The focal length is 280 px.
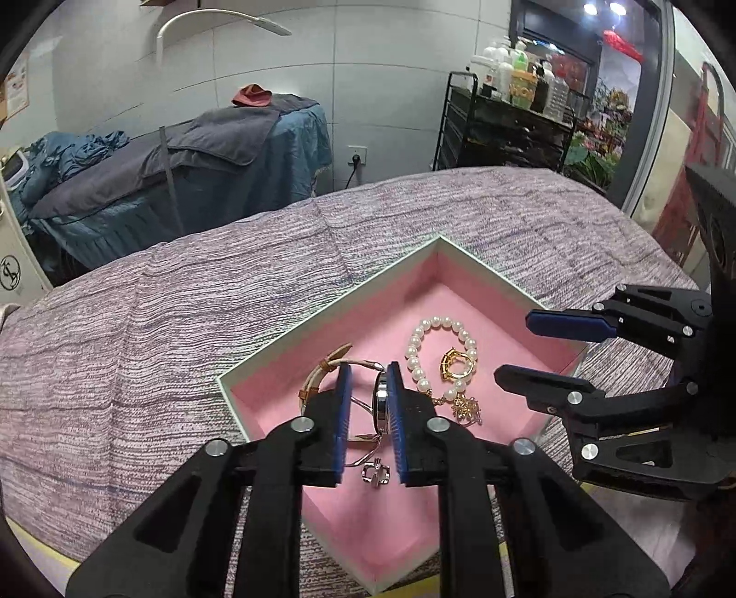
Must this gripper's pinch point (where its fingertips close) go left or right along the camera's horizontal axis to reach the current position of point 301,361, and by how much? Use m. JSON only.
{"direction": "left", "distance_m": 0.045}

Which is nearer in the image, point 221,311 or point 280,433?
point 280,433

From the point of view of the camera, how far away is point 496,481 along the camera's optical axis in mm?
61

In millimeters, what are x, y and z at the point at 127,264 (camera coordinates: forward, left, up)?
(278, 323, 44)

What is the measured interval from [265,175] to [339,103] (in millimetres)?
661

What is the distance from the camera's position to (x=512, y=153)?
0.686m

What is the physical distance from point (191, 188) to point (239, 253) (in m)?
0.484

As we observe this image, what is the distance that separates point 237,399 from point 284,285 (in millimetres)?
126

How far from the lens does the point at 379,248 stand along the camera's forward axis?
0.286 meters

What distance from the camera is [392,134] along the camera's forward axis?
1.137m

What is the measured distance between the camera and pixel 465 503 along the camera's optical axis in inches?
1.90

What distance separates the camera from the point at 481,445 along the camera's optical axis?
0.070m

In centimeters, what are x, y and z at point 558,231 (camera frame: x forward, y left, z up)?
(30.2, -25.0, 8.6)

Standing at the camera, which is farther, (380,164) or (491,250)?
(380,164)

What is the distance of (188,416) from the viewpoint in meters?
0.164

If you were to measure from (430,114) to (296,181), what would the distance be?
73.9 cm

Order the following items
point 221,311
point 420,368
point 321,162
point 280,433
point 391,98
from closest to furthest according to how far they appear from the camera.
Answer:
point 280,433 < point 420,368 < point 221,311 < point 321,162 < point 391,98

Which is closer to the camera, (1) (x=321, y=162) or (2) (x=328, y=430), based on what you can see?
(2) (x=328, y=430)

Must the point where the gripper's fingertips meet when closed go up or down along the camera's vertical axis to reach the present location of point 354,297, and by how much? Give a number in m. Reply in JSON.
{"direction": "up", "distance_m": 0.035}

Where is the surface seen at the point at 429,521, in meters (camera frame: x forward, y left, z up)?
(0.129, -0.038, -0.137)

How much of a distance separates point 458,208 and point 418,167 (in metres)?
1.060

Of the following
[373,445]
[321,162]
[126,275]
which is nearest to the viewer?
[373,445]

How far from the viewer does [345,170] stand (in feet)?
4.228

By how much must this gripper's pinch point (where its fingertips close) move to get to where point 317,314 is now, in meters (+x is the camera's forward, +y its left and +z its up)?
(0.047, 0.031, 0.024)

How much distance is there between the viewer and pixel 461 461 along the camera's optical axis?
6.2 centimetres

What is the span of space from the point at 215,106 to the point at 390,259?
140.4 cm

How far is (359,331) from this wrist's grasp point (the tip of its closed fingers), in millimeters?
85
